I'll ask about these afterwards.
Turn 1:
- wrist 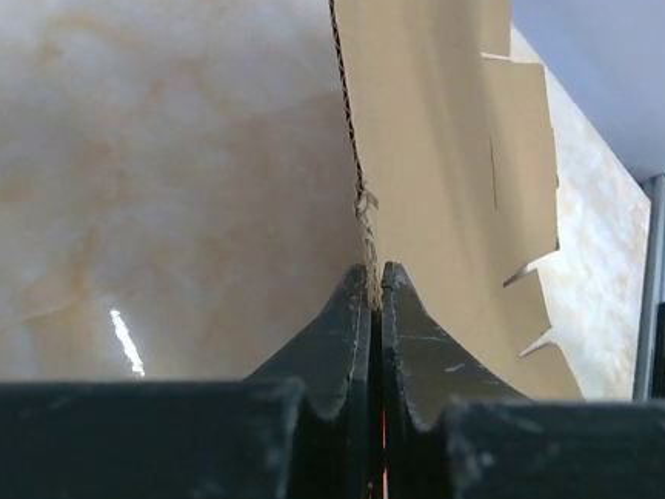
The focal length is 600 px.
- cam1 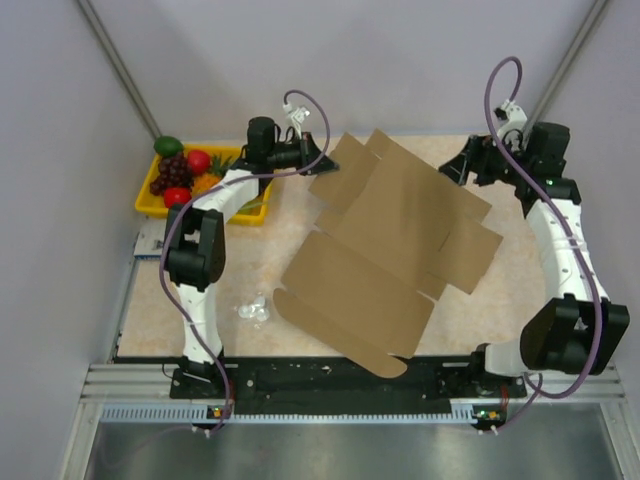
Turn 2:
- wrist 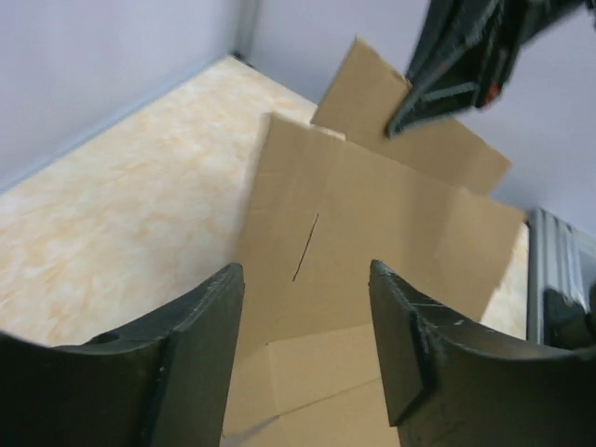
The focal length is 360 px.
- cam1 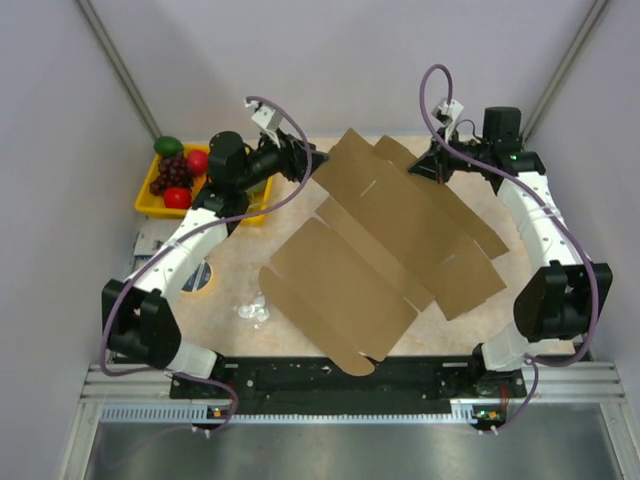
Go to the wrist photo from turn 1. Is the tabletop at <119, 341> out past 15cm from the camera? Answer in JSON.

{"value": true}

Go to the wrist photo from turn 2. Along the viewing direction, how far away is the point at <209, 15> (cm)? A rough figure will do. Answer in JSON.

{"value_cm": 65}

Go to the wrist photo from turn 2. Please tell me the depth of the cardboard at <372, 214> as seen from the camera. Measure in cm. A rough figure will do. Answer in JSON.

{"value_cm": 34}

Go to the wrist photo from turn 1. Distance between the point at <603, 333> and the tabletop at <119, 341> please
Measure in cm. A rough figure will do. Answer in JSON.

{"value_cm": 46}

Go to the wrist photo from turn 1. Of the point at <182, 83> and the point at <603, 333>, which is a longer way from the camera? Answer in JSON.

{"value": "point at <603, 333>"}

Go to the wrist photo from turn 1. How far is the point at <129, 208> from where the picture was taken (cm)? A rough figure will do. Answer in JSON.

{"value_cm": 32}

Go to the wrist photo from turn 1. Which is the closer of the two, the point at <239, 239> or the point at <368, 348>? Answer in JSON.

{"value": "point at <368, 348>"}

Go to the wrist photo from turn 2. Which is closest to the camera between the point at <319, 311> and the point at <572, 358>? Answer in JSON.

{"value": "point at <572, 358>"}

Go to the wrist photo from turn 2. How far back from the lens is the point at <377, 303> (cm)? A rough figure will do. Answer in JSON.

{"value_cm": 13}

